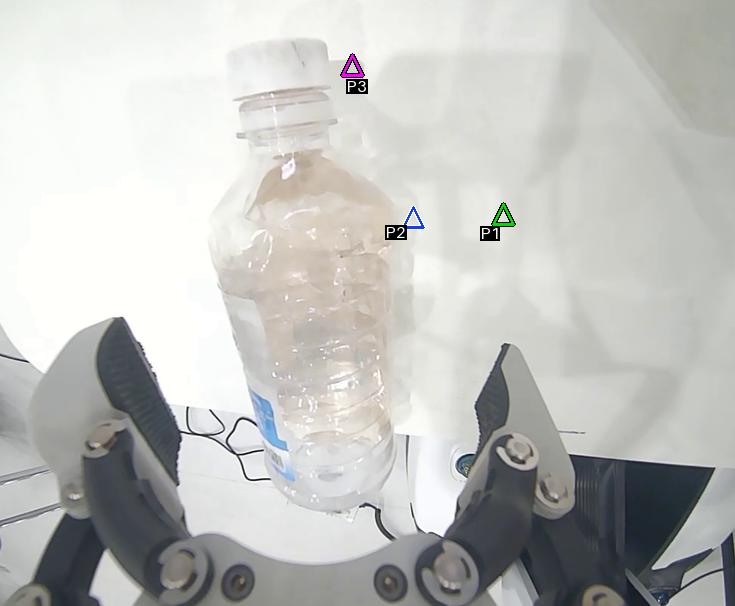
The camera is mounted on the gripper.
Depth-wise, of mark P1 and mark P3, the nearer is mark P3.
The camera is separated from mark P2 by six inches.
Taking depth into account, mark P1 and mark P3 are three inches apart.
